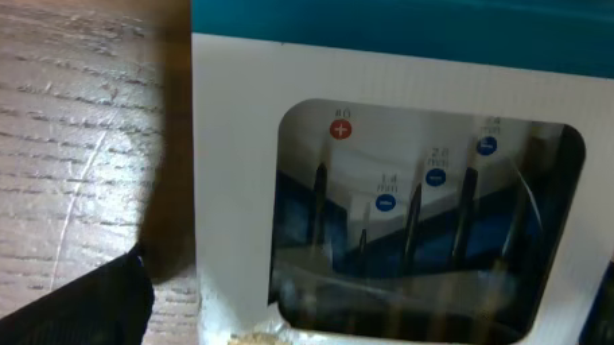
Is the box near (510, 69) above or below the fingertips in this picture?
above
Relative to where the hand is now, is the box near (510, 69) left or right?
right
